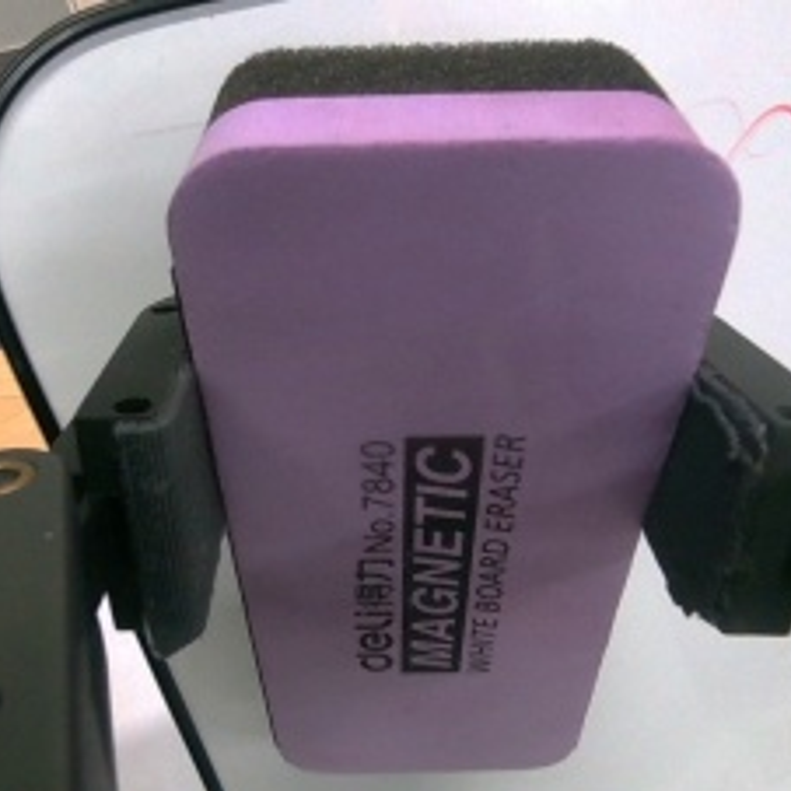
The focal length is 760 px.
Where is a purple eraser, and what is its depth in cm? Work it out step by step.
Pixel: (449, 404)
Edge pixels: (212, 437), (674, 428)
Span in the image = √((674 − 212)² + (437 − 428)²) = 462 px
Actual span ≈ 5.7 cm
Distance from the camera = focal length × actual span / span in the image = 760 × 5.7 / 462 = 9.4 cm
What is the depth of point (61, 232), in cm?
13.3
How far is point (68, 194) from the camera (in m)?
0.131
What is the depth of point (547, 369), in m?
0.088
